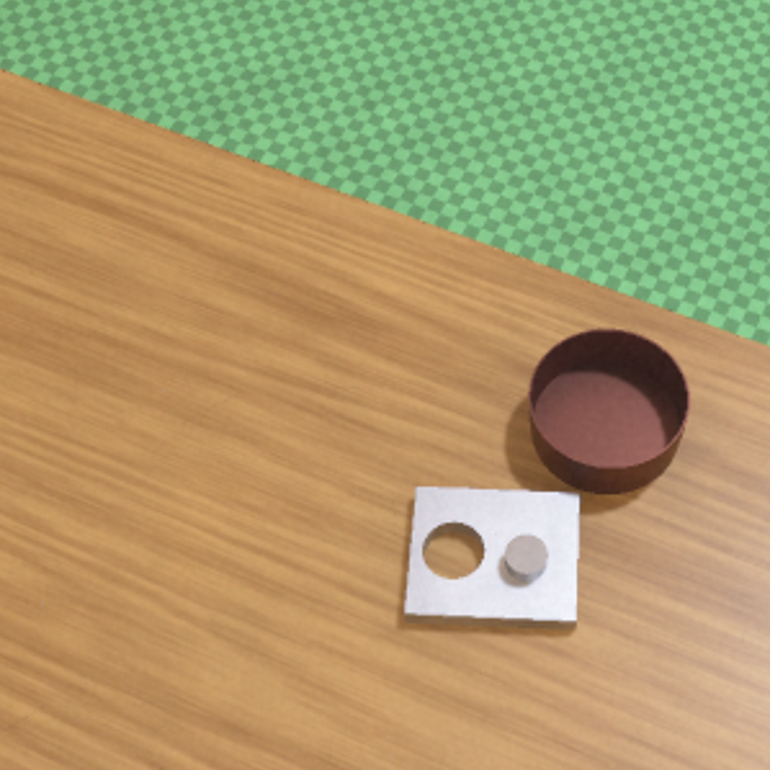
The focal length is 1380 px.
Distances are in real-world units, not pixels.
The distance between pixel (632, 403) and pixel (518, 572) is 11 cm.
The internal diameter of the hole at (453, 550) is 3 cm.
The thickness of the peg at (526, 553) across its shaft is 2 cm.
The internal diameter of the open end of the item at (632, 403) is 7 cm.
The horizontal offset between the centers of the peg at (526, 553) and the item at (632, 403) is 9 cm.
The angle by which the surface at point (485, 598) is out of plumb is 90°.
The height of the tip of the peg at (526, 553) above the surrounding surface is 1 cm.
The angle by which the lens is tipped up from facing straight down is 31°.
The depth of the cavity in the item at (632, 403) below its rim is 3 cm.
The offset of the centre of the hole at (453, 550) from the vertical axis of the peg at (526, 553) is 3 cm.
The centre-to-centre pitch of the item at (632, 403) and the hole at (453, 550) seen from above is 10 cm.
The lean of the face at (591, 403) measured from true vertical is 90°.
